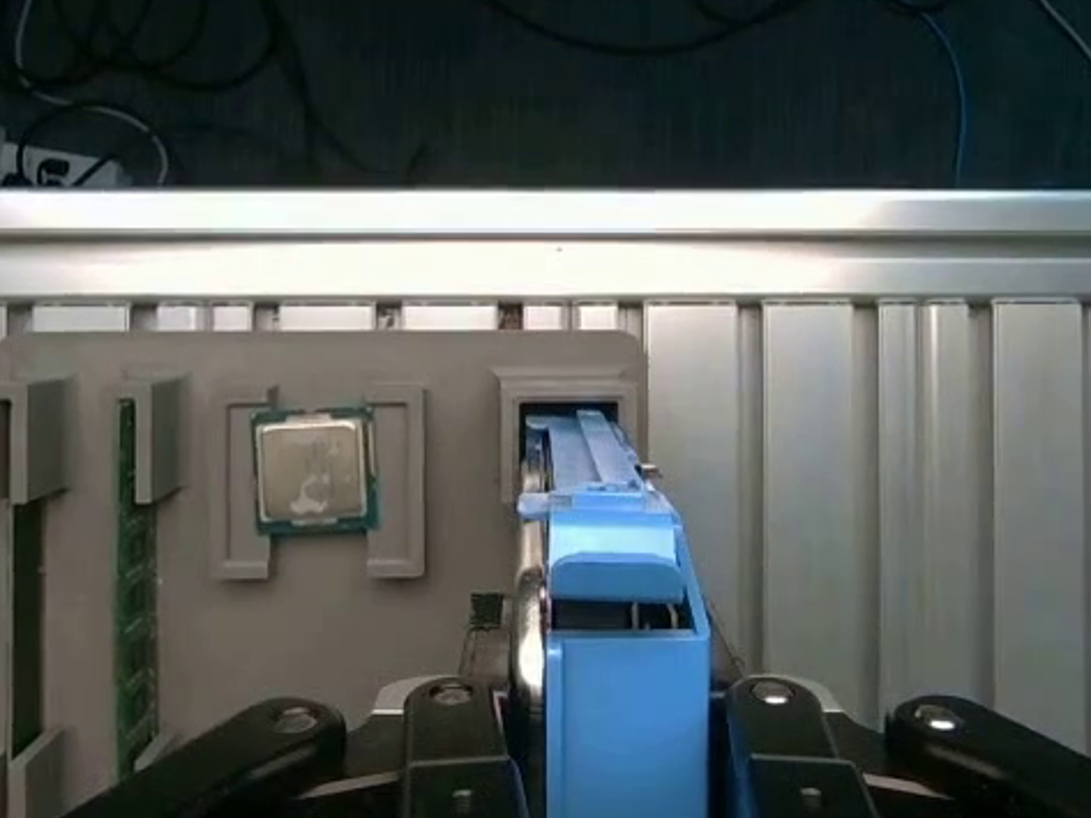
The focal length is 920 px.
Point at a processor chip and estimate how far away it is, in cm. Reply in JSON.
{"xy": [317, 471], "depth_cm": 27.7}
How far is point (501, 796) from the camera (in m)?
0.09
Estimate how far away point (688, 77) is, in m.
1.14
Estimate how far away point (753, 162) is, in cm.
114.6
